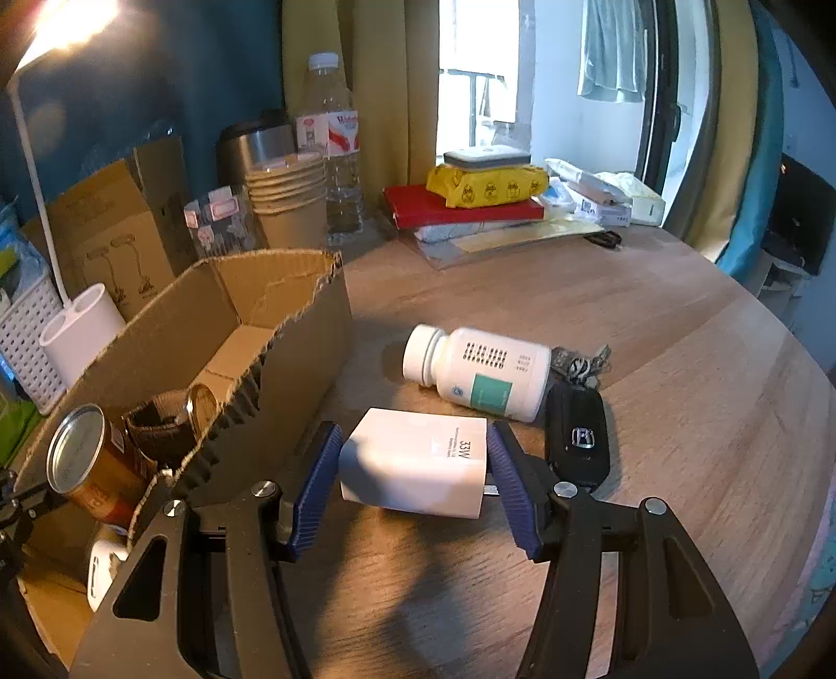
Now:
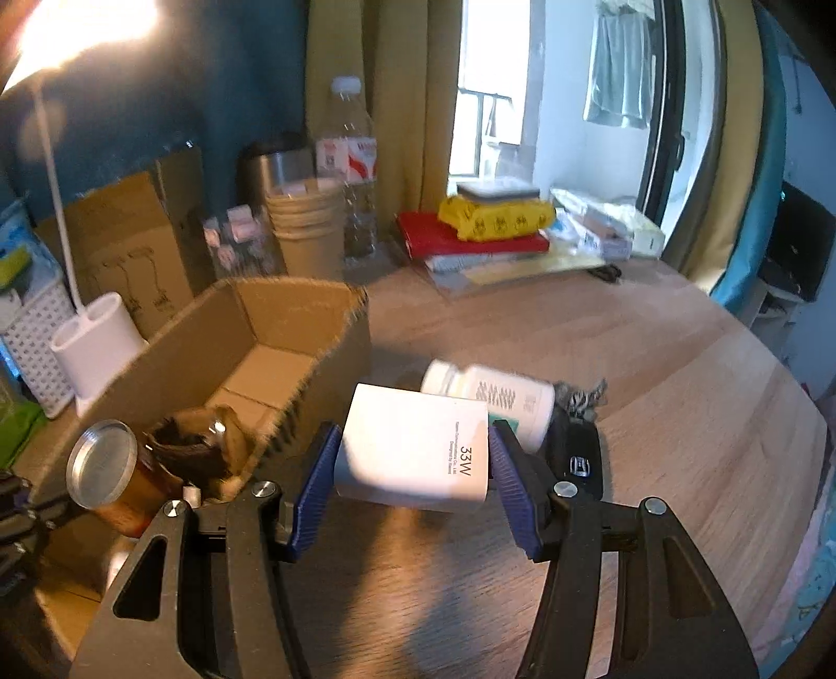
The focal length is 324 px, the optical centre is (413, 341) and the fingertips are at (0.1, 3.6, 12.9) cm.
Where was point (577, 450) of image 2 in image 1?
[580, 420]
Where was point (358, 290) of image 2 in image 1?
[333, 254]
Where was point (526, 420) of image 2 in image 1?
[519, 382]
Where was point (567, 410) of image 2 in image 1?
[567, 377]
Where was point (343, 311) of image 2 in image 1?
[317, 277]
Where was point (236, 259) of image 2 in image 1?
[216, 239]
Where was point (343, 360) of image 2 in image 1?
[315, 326]
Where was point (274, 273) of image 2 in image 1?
[253, 249]
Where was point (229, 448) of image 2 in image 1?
[200, 427]
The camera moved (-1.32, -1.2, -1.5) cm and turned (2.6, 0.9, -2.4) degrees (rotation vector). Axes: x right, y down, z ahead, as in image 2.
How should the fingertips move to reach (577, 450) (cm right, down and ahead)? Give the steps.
Same point in image 1: (580, 420)
Lens distortion: too large to triangulate
Depth by eye ~ 16.7 cm
Right of the camera ~ 9.8 cm
Down from the camera ~ 6.5 cm
From the fingertips = (right, down, depth) - fingertips = (9.8, 6.5, 16.7) - (0.1, 3.6, 12.9) = (9.7, 2.9, 3.8) cm
Would closing now pinch that exact spot? no
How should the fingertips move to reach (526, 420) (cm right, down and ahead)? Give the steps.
Same point in image 1: (519, 382)
Lens distortion: too large to triangulate
Depth by eye ~ 16.3 cm
Right of the camera ~ 6.1 cm
Down from the camera ~ 4.2 cm
From the fingertips = (right, down, depth) - fingertips = (6.1, 4.2, 16.3) - (0.1, 3.6, 12.9) = (6.0, 0.6, 3.4) cm
Would closing now pinch that exact spot? no
